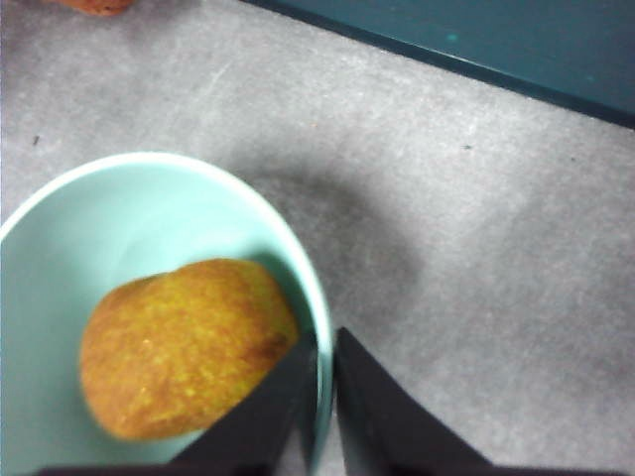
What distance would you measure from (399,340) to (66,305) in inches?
4.59

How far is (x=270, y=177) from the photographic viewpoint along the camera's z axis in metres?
0.181

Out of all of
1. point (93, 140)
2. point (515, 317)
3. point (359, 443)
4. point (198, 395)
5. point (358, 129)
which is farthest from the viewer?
point (93, 140)

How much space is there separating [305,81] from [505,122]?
7.9cm

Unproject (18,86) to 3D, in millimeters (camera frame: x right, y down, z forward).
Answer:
(-154, -75, 224)

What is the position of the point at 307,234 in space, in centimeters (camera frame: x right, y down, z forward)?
(-0.7, -0.1, 17.3)

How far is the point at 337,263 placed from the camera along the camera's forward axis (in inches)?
6.62

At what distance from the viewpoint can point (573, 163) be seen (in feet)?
0.501

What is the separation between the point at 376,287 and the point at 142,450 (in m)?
0.099

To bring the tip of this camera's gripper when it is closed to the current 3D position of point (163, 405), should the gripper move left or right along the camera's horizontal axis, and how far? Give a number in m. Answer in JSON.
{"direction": "left", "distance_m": 0.048}

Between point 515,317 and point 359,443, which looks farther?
point 515,317

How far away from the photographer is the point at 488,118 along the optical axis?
162mm

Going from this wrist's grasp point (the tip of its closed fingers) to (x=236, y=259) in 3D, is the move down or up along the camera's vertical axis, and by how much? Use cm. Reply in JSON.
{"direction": "up", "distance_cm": 2.2}

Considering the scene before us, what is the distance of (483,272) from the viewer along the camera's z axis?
15.5 cm

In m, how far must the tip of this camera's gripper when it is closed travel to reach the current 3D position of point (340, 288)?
0.045

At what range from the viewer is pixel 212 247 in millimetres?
163

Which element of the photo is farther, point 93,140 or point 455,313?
point 93,140

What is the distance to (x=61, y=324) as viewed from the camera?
0.155 meters

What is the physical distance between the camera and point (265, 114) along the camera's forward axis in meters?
0.186

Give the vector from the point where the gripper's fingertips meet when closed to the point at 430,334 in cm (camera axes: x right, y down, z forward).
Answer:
(3.5, 0.5, 3.3)

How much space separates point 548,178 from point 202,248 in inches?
4.88

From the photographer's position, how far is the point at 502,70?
0.517 ft

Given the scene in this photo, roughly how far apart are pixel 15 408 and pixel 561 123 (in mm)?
202

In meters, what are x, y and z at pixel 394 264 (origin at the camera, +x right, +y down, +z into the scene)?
(0.025, 0.010, 0.163)

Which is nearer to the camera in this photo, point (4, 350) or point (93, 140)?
point (4, 350)

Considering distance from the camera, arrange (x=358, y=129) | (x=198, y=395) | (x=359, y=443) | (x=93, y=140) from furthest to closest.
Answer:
(x=93, y=140), (x=358, y=129), (x=198, y=395), (x=359, y=443)

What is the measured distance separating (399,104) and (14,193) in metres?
0.184
